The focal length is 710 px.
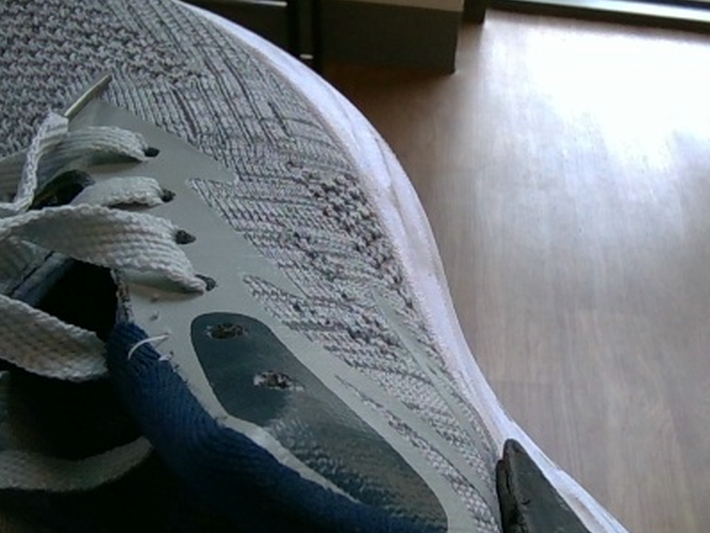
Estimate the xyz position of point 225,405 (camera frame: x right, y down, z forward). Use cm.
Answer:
(-1.3, 1.5, 7.5)

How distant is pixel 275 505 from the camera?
0.065m

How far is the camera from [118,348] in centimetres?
8.6

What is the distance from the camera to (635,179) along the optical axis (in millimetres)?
1076

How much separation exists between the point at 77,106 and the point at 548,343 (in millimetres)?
713

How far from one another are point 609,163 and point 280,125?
1.058 metres

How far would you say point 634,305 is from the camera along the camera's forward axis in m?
0.850

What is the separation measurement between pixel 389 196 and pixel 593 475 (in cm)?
60.0

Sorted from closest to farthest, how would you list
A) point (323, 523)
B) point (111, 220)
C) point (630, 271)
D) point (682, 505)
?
point (323, 523)
point (111, 220)
point (682, 505)
point (630, 271)

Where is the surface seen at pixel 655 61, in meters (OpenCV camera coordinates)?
(0.629, -0.431, 1.450)

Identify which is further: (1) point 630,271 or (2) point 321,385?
(1) point 630,271

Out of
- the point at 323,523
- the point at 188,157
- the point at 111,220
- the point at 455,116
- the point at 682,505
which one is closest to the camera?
the point at 323,523

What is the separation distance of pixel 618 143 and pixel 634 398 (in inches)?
22.41

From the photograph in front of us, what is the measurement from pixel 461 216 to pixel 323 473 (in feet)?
3.010

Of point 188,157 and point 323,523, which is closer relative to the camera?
point 323,523

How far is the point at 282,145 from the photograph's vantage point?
14.4 cm

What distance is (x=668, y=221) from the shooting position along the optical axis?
0.995 meters

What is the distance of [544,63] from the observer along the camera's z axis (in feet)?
4.578

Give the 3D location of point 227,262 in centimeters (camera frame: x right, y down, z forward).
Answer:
(-1.8, 0.0, 10.5)

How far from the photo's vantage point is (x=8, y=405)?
0.108 metres

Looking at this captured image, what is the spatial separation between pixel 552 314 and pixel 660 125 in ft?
1.941

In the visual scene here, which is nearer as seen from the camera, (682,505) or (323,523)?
(323,523)

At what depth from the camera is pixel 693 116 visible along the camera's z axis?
1.264 meters
